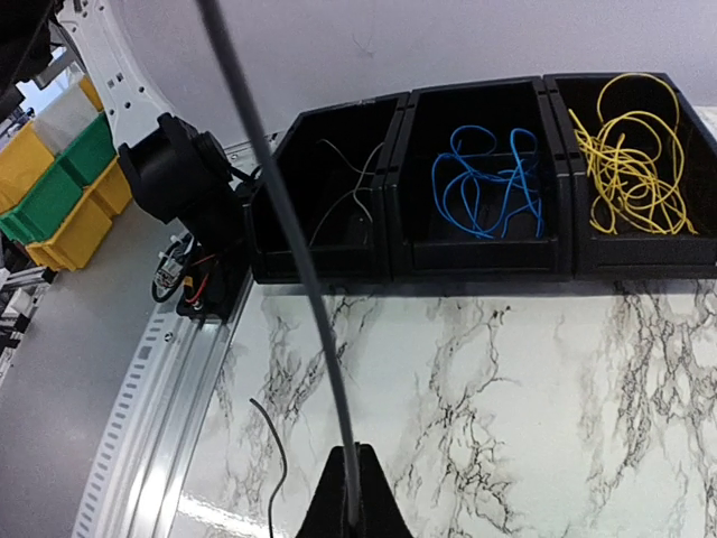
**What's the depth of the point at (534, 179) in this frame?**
about 28.9 centimetres

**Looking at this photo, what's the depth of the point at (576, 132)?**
about 24.1 centimetres

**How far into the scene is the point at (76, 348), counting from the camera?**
about 41.0 centimetres

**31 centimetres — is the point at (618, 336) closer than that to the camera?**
yes

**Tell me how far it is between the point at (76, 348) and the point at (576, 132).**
about 58.7 centimetres

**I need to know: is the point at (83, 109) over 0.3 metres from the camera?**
yes

